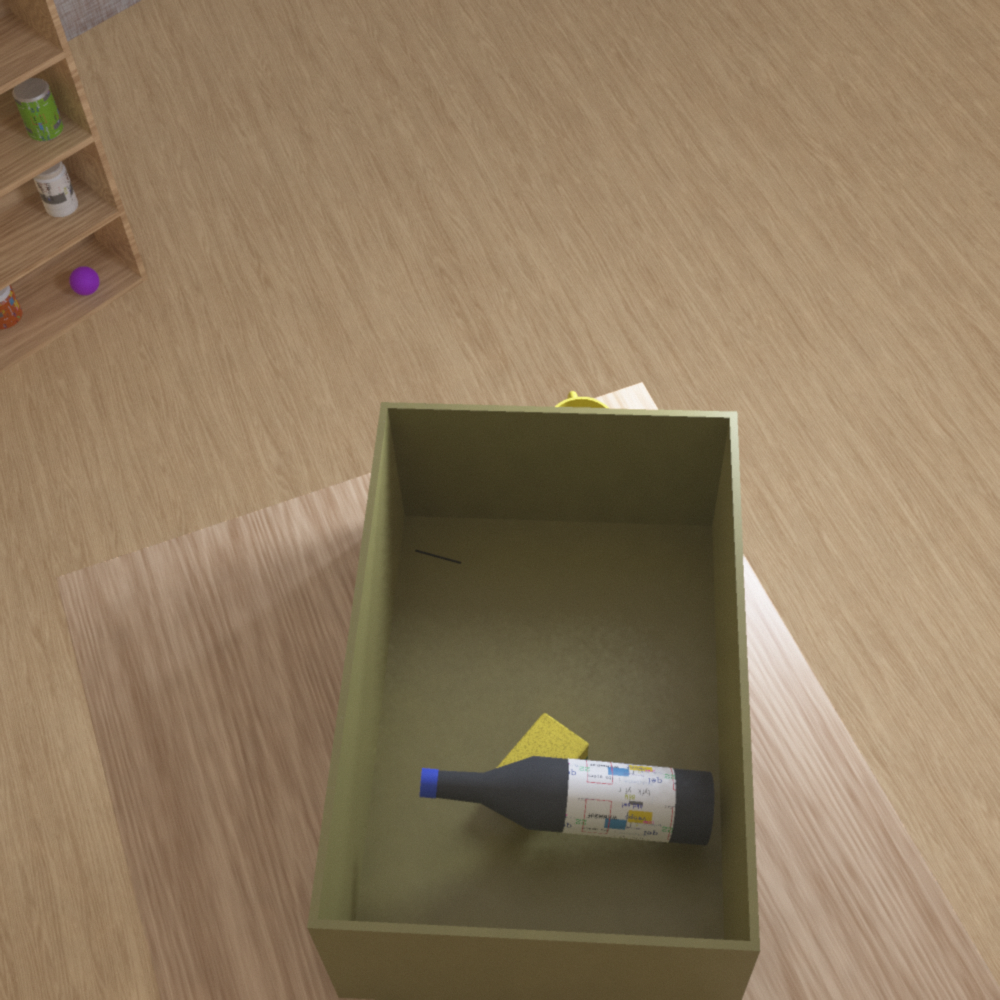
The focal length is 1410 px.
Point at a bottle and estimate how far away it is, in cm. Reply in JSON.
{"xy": [588, 797], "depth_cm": 144.0}
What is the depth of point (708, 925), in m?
1.47
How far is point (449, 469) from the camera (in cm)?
168.5
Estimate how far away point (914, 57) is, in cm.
368.7
